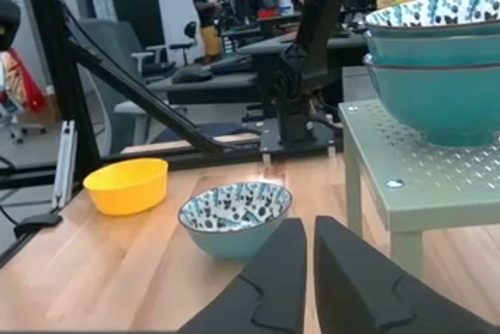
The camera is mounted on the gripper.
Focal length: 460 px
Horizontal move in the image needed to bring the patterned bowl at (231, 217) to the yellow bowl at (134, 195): left.
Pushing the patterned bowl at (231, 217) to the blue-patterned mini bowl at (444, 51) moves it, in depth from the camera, closer
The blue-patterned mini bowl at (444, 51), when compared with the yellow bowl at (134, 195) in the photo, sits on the right.
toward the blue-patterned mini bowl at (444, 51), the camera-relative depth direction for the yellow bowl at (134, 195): closer
